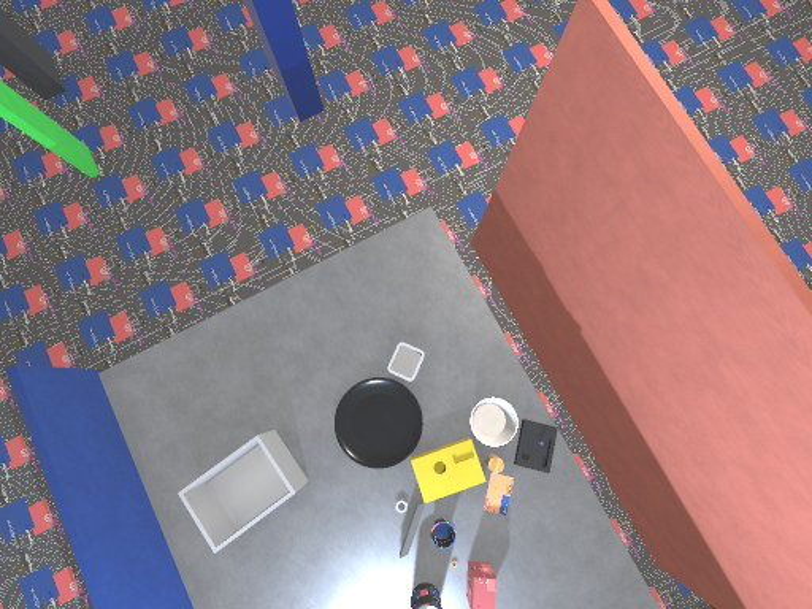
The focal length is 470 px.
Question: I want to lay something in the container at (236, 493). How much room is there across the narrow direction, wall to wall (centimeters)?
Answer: Roughly 12.8 cm.

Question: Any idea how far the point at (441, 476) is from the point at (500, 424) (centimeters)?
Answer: Roughly 18.9 cm.

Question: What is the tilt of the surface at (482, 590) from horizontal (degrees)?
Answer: Roughly 1 degree.

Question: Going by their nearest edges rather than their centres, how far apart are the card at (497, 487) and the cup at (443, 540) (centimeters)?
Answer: Roughly 8.7 cm.

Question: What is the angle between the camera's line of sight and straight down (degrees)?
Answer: Roughly 10 degrees.

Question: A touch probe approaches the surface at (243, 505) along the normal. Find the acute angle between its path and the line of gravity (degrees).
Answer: Roughly 0 degrees.

